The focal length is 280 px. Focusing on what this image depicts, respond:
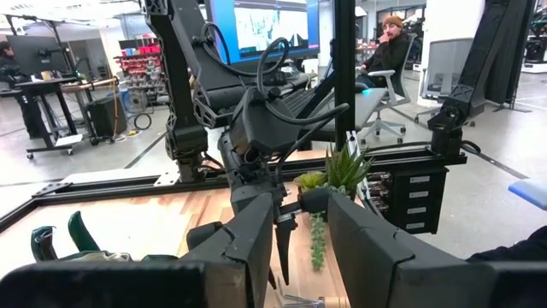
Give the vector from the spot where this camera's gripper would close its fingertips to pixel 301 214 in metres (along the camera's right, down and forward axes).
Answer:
(0.036, 0.087, 0.400)

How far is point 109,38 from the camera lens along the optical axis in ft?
14.221

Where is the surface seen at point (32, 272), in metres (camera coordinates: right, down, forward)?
(-0.031, 0.015, 0.035)

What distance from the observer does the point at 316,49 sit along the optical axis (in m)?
1.325

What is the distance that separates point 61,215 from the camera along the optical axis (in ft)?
1.935

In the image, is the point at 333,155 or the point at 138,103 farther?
the point at 138,103

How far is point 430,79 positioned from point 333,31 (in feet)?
10.954

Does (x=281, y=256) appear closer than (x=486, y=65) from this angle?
Yes

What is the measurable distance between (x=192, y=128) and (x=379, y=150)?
47.4 cm

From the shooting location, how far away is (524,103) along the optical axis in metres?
3.734

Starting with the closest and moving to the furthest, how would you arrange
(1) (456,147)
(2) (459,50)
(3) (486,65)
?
(3) (486,65)
(1) (456,147)
(2) (459,50)

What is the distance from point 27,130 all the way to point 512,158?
534.5 cm

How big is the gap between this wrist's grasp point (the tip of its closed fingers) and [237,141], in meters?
0.229

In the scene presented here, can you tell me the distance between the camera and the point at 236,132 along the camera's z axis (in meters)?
0.324

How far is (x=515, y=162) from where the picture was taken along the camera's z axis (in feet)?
7.411

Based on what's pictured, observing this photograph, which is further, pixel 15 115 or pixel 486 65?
pixel 15 115

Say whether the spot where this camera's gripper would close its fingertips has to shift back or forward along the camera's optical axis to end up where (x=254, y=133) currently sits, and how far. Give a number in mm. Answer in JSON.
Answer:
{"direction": "forward", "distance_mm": 181}

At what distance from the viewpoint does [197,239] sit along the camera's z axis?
1.111 feet

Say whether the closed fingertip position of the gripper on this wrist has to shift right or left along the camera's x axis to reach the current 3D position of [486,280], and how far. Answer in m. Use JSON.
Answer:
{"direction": "right", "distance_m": 0.018}

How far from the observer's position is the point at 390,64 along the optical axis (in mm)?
2777

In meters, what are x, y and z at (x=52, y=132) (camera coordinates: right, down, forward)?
(-2.897, -0.313, 3.548)

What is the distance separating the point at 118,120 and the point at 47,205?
385.7 cm

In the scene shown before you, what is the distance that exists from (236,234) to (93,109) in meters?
4.420

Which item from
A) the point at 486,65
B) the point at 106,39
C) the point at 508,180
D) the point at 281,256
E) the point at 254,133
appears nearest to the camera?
the point at 254,133

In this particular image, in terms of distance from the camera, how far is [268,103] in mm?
308

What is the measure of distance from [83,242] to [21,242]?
411 mm

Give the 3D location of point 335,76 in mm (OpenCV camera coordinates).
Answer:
(120, -160, 556)
